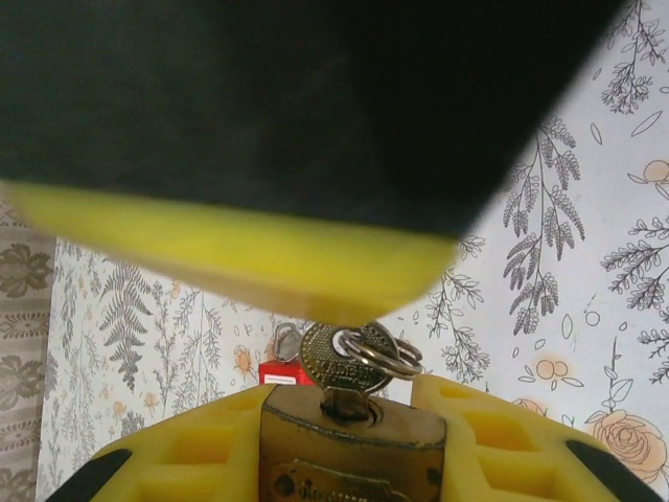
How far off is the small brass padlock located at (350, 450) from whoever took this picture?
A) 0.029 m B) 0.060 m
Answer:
B
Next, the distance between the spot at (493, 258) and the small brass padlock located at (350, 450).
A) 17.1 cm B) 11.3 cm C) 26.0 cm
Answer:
A
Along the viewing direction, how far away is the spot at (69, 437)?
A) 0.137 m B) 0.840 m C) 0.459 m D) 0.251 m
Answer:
C
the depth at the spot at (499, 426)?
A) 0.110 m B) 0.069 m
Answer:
B
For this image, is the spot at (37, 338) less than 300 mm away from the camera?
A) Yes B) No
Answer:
B
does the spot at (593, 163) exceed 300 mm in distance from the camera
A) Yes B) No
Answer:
B
